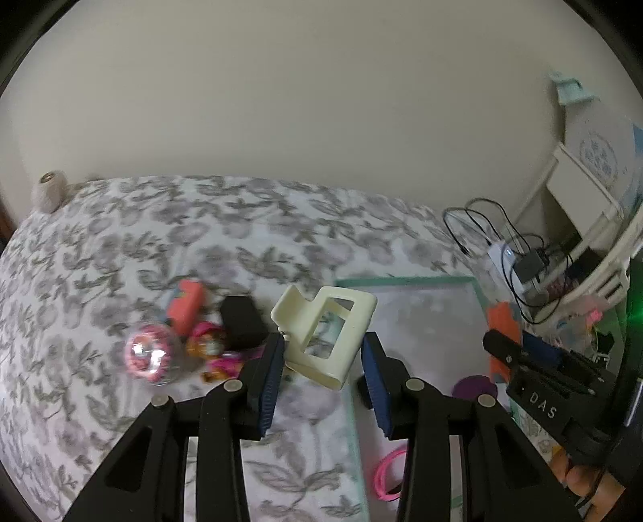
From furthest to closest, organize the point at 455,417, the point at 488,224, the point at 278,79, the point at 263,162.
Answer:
the point at 488,224, the point at 263,162, the point at 278,79, the point at 455,417

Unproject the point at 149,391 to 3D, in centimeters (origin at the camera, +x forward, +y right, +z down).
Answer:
(20.2, -18.9, 12.8)

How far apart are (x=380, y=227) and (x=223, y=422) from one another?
38.5 centimetres

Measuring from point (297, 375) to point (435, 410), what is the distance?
206 millimetres

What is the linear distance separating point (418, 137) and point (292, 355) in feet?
1.47

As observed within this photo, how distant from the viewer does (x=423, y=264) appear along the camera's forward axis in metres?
0.37

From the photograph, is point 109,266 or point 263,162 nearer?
point 109,266

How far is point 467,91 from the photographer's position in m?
0.29

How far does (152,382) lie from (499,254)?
23.30 inches

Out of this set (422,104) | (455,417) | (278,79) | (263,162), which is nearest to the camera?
(455,417)

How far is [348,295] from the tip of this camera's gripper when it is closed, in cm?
2.9

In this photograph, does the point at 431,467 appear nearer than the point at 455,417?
Yes

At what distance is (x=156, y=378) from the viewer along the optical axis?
0.627 ft

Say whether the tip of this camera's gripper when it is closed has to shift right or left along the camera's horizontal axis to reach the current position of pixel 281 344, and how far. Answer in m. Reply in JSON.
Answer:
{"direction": "left", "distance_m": 0.018}

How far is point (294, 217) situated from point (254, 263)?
107 millimetres

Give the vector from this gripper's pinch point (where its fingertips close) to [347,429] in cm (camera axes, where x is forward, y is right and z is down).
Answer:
(9.1, 2.9, 12.5)

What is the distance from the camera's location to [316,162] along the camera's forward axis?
432mm

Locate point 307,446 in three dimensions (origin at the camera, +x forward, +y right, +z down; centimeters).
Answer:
(20.6, -1.3, 17.1)

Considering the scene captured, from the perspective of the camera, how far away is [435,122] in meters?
0.36

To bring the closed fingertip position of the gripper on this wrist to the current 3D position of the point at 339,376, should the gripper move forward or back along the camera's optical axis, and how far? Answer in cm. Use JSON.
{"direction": "back", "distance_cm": 2.0}

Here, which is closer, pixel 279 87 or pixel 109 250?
pixel 109 250

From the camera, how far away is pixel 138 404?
19.0 cm

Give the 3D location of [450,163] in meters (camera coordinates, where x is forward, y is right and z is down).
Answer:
(0.420, 0.266, -0.232)

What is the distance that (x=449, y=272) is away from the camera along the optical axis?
0.37 metres

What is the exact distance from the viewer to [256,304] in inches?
11.37

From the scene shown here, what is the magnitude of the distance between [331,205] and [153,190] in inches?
13.70

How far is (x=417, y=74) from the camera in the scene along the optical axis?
0.29 m
